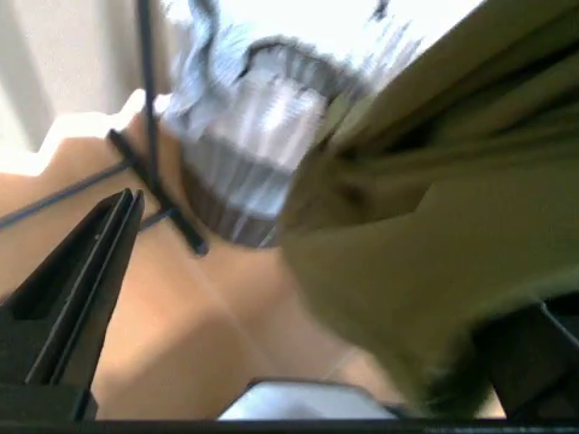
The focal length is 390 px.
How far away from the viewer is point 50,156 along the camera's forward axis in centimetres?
87.6

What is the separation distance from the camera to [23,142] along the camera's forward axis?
0.801 metres

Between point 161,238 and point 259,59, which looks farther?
point 161,238

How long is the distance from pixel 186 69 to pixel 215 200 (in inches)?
13.78

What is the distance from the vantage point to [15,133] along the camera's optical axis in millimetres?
774

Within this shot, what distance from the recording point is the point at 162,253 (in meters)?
0.830

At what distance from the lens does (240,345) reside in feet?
2.614

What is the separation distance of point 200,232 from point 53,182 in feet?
1.163

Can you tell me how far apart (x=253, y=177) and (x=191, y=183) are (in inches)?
7.54

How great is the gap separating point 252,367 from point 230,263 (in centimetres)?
21.9

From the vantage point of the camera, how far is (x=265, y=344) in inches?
32.02

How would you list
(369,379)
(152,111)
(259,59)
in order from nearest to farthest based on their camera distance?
(259,59), (152,111), (369,379)

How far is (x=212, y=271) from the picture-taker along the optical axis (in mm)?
844

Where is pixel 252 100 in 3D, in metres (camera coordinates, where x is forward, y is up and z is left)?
(0.526, 0.155, 0.050)

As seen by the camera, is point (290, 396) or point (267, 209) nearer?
point (290, 396)

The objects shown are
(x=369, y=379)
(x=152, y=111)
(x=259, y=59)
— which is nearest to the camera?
(x=259, y=59)

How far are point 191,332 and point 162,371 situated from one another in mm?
90

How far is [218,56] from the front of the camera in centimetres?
42.9

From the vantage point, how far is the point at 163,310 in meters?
0.780

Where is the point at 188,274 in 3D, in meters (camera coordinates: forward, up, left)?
(0.825, -0.120, 0.214)

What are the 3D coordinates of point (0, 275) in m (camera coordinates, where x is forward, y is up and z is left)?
(0.727, -0.115, 0.566)

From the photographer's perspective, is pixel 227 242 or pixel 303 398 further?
pixel 227 242

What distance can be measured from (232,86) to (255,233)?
0.405 m
